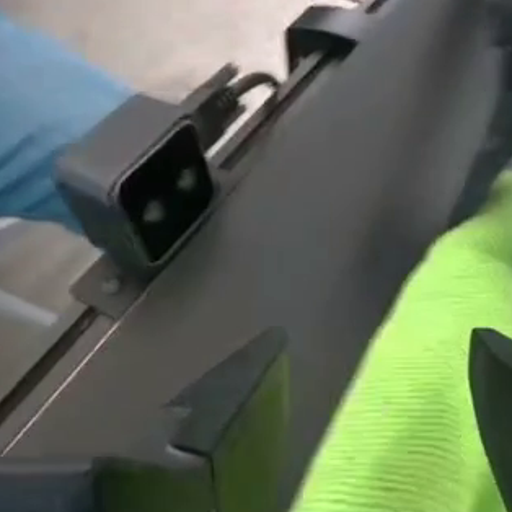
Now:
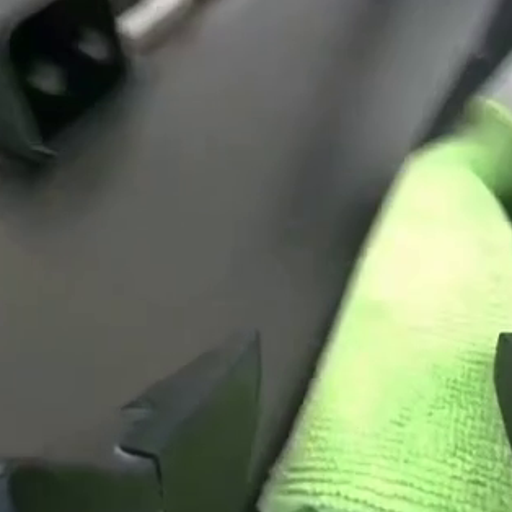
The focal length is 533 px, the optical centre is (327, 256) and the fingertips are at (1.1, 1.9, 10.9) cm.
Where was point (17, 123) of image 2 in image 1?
[135, 247]
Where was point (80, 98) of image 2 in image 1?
[181, 222]
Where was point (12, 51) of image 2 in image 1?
[122, 198]
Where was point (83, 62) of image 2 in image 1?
[180, 194]
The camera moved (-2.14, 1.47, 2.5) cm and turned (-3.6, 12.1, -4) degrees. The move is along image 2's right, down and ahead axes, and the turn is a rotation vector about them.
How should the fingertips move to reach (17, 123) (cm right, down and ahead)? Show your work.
In image 1: (135, 247)
Lens distortion: small
Corrected for the turn = (135, 247) rotated by (3.6, -12.1, 4) degrees = (-3, 191)
Shift in y = 191 - 123 = 68 px
Pixels from centre = 191 - 256 = -65 px
Depth = (focal length * move down - pixels from centre * move ahead) / shift = (533 * 1.47 - (-65) * 2.5) / 68 = (783.51 - (-162.5)) / 68 = 946.01 / 68 = 13.9 cm
Right of the camera = (x - centre x) * depth / focal length = (17 - 327) * 13.9 / 533 = -8.1 cm
Down from the camera = (y - centre y) * depth / focal length = (123 - 256) * 13.9 / 533 = -3.5 cm
Offset = (right, down, depth) - fingertips = (-8.1, -3.5, 13.9) - (1.1, 1.9, 10.9) = (-9.2, -5.4, 3.0) cm
If I closed now, would that point be between the fingertips? no
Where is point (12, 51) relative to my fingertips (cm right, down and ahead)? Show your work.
In image 1: (122, 198)
Lens distortion: small
Corrected for the turn = (122, 198) rotated by (3.6, -12.1, 4) degrees = (-17, 135)
Shift in y = 135 - 51 = 84 px
Pixels from centre = 135 - 256 = -121 px
Depth = (focal length * move down - pixels from centre * move ahead) / shift = (533 * 1.47 - (-121) * 2.5) / 84 = (783.51 - (-302.5)) / 84 = 1086.01 / 84 = 12.9 cm
Right of the camera ~ -7.7 cm
Down from the camera ~ -5.1 cm
Offset = (right, down, depth) - fingertips = (-7.7, -5.1, 12.9) - (1.1, 1.9, 10.9) = (-8.8, -7.0, 2.0) cm
If I closed now, would that point be between the fingertips? no
